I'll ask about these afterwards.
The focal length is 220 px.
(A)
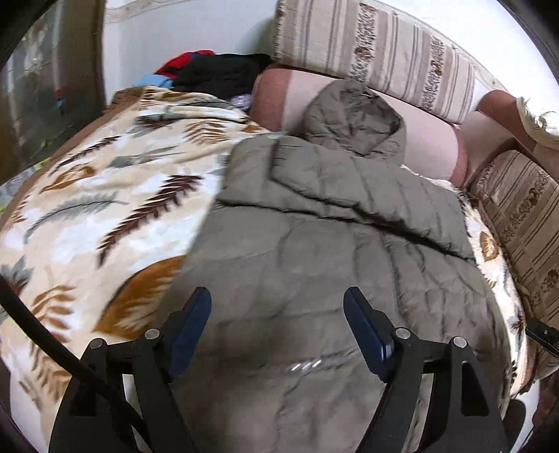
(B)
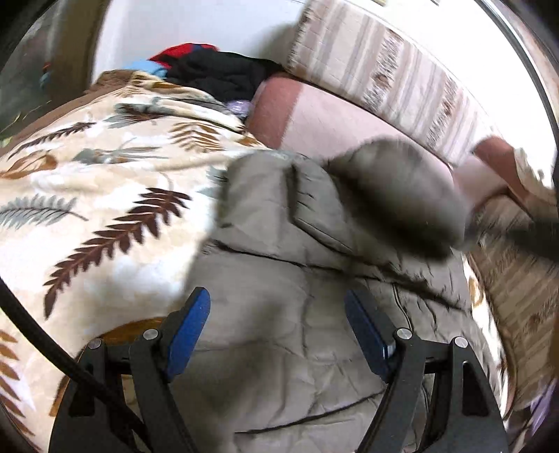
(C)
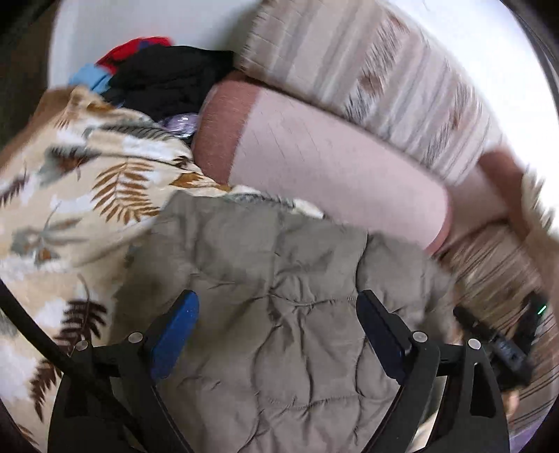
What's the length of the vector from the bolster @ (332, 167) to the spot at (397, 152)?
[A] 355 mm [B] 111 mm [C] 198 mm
C
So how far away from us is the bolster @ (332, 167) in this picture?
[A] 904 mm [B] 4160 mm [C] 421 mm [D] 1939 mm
C
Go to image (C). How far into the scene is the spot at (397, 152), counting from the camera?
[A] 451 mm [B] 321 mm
A
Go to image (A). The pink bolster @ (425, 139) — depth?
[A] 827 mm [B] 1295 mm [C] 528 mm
C
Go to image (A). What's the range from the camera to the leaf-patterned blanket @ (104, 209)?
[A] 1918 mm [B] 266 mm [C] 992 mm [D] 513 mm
B
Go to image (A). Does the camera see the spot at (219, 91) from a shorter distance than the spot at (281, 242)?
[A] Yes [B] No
B
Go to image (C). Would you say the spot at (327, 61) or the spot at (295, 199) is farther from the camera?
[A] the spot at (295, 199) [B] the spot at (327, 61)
A
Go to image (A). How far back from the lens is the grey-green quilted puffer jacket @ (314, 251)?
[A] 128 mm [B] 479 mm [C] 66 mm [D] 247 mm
D
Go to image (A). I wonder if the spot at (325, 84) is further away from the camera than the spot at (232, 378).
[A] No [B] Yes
B
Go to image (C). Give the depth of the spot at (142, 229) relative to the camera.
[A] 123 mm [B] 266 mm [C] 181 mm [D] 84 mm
B
